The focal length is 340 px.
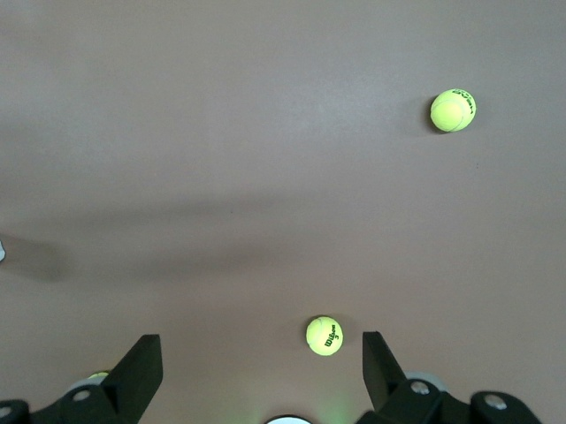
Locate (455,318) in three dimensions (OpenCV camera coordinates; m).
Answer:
(0.331, 0.205, 0.662)

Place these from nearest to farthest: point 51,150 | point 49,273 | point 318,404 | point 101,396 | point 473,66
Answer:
1. point 101,396
2. point 473,66
3. point 51,150
4. point 49,273
5. point 318,404

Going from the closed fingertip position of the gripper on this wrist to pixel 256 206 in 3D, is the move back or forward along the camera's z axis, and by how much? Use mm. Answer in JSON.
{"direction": "forward", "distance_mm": 463}

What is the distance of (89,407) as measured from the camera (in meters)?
0.097

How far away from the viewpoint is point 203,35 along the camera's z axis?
0.567m

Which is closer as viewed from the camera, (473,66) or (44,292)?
(473,66)

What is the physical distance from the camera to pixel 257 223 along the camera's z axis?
0.633m

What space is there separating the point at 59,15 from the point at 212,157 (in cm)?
34.0

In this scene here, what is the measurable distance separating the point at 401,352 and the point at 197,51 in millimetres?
678

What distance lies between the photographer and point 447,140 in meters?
0.593

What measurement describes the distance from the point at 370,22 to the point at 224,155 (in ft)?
1.081

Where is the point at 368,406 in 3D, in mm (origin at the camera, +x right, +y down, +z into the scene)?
(174, 405, 709)

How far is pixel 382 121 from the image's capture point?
58.9 cm

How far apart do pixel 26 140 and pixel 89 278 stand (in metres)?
0.278

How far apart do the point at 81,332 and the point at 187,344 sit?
216 millimetres

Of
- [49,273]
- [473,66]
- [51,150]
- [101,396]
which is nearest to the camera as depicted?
[101,396]

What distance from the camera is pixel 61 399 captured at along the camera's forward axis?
4.00 inches

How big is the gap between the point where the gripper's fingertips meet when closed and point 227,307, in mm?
531

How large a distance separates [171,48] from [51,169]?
12.23 inches

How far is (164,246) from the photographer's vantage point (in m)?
0.647

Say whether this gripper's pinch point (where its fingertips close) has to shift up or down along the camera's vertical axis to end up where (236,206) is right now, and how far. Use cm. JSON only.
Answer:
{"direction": "up", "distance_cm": 7.3}

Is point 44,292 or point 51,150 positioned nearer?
point 51,150

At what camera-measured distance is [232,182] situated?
2.028 ft

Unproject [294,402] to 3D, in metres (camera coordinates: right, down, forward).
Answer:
(0.020, 0.396, 0.711)

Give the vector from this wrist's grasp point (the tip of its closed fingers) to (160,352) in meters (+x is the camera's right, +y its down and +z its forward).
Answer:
(-0.049, 0.007, 0.001)

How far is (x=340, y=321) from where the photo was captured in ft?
2.200
